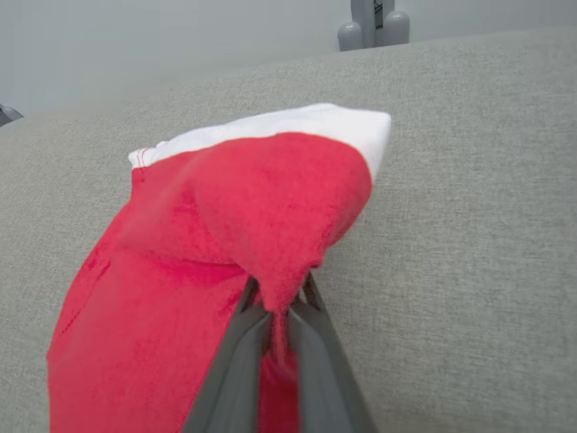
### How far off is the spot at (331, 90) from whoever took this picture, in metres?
0.250m.

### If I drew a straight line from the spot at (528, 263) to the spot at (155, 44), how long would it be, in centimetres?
68.8cm.

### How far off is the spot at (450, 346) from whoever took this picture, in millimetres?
131mm.

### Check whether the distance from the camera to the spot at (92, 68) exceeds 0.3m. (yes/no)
Yes.

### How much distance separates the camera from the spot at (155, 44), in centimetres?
59.2cm.

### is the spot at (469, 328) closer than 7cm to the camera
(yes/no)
No.

